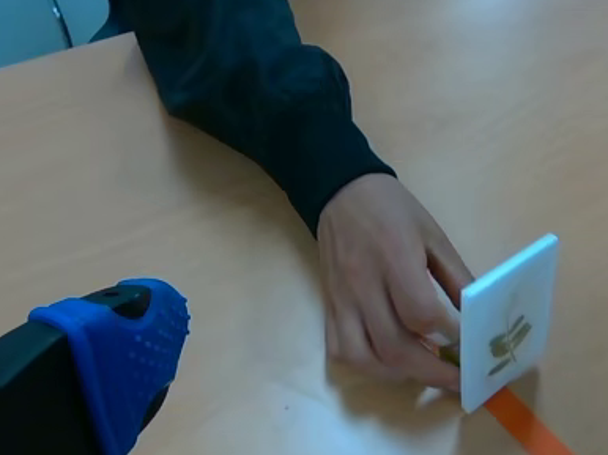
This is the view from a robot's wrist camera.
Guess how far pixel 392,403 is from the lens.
328 millimeters
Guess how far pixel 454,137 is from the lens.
488 millimeters
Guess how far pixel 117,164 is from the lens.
481 millimeters
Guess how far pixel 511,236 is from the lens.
410 millimeters
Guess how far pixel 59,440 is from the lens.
82 millimeters
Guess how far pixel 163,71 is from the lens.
492 millimeters
